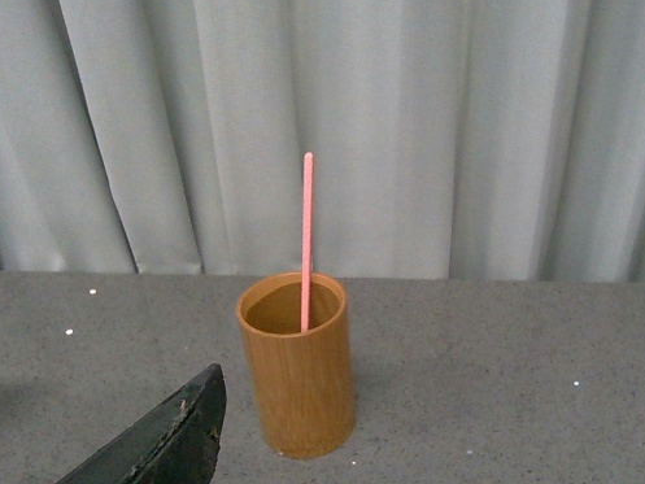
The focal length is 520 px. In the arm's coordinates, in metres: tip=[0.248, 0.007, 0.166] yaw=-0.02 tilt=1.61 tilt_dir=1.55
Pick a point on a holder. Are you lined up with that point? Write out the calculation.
Holder: pixel (300, 374)
Where the gripper would land if it went straight down: below the image
Offset right in the image ≈ -0.072 m
Offset up in the image ≈ 0.211 m
Image right, in the arm's axes = (cos(yaw), sin(yaw)) = (cos(-0.02), sin(-0.02)) = (1.000, -0.020)
Image up, in the arm's axes = (-sin(yaw), cos(yaw)) = (0.020, 1.000)
Move = offset right × image right + offset up × image up = -0.072 × (1.000, -0.020) + 0.211 × (0.020, 1.000) = (-0.068, 0.212) m
Target = tip + move = (0.248, 0.007) + (-0.068, 0.212) = (0.180, 0.219) m
Length of the move = √((-0.068)² + 0.212²) = 0.223 m
Lined up (within 0.02 m)? 0.223 ≥ 0.02, so no
